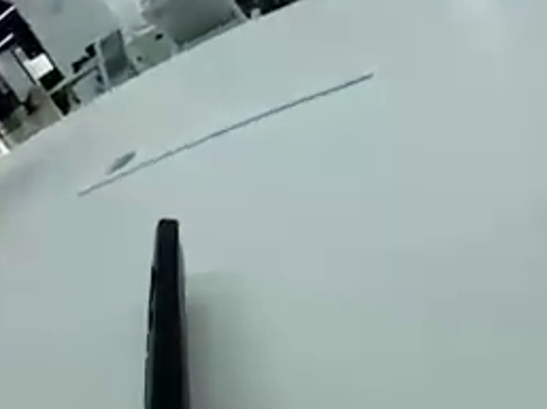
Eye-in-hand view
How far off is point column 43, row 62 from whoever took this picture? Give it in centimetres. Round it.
Depth: 483cm.
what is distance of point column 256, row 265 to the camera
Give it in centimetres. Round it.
About 20cm from the camera.
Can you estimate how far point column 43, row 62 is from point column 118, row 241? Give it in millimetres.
Roughly 5558mm in a straight line.
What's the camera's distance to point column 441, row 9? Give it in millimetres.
Estimated at 433mm.
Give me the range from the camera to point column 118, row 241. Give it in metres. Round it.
Roughly 0.28m from the viewpoint.
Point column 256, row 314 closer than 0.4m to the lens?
Yes.
